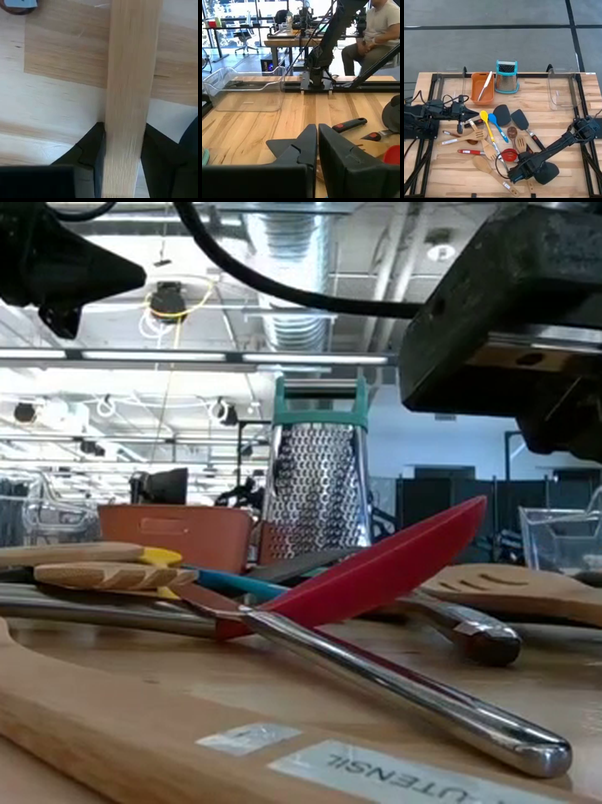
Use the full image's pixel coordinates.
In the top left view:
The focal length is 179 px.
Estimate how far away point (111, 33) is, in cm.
8.0
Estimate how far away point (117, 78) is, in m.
0.086
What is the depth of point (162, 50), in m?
0.087
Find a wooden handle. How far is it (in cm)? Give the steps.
Location: (130, 82)
Opposite edges: (106, 96), (149, 100)
Size in the image = sqrt((149 - 106)^2 + (100 - 96)^2) = 43 px
Real size ≈ 2.1 cm
Distance from the camera = focal length * real size / size in the image = 179 * 2.1 / 43 = 8.7 cm
